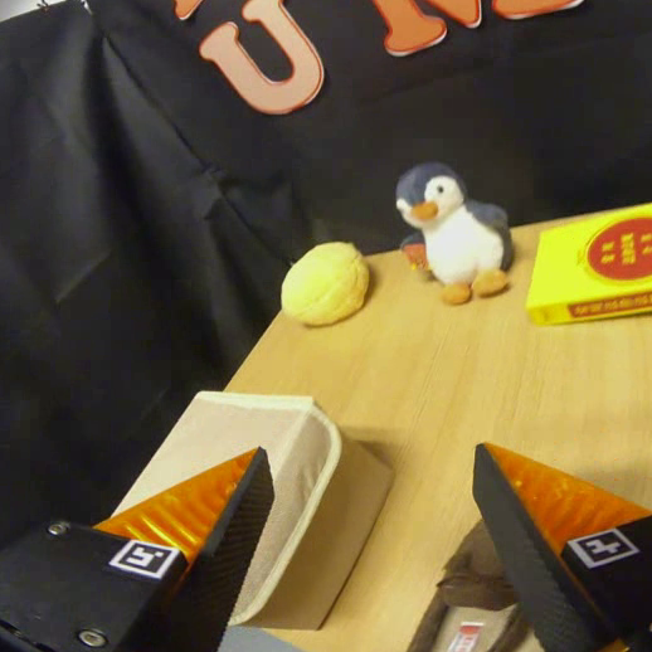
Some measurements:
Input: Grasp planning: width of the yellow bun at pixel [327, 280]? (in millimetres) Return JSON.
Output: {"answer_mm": 148}
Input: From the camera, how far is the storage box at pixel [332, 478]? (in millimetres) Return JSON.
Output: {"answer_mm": 324}
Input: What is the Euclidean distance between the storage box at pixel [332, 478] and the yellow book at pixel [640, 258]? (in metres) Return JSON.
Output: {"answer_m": 0.443}
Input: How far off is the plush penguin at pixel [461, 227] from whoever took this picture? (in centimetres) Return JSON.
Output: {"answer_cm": 58.8}
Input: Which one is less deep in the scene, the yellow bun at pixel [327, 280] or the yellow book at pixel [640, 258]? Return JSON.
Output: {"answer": "yellow book"}
